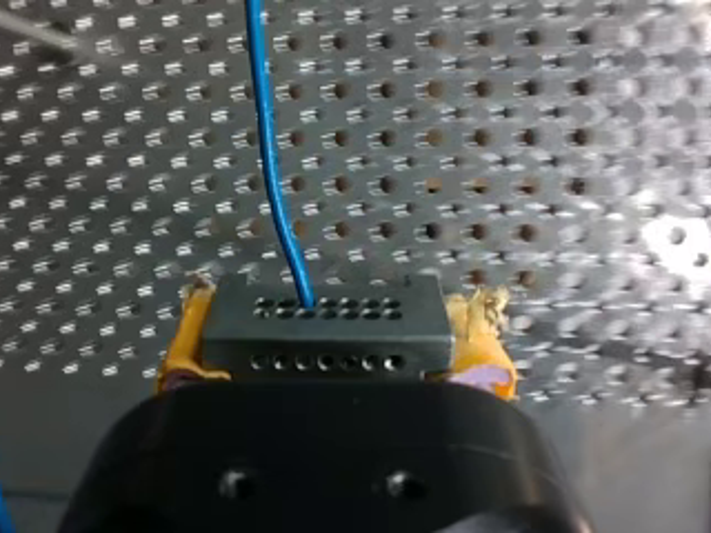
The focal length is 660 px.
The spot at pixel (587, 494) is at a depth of 30.3 centimeters.
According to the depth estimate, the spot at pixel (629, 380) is 29.4 centimeters from the camera.
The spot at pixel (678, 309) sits 28.8 centimeters from the camera.
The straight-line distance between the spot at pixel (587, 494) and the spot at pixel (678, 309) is 9.1 centimeters.
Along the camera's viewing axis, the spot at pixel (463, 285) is 29.6 centimeters out.
